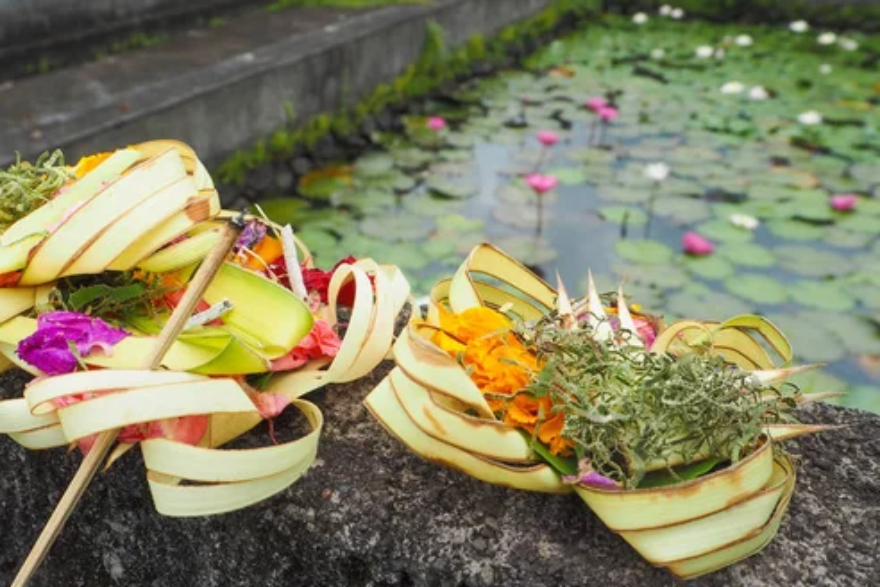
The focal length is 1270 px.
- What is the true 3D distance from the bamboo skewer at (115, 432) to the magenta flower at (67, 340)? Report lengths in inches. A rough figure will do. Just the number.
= 2
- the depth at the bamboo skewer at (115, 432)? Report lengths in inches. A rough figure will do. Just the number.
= 17
